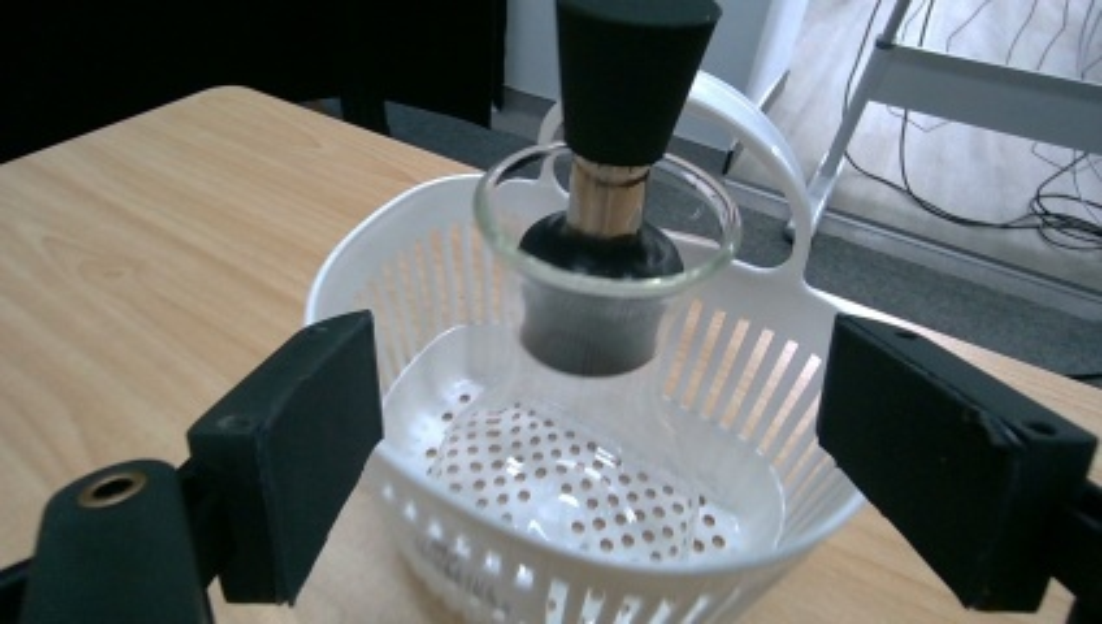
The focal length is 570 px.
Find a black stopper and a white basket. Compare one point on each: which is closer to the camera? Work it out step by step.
Black stopper: at (632, 42), depth ≈ 8.5 cm
White basket: at (411, 269), depth ≈ 20.7 cm
Compare the depths: 8.5 < 20.7
Answer: black stopper
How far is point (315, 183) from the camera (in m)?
0.378
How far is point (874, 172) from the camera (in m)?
1.735
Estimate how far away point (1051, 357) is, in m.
1.208
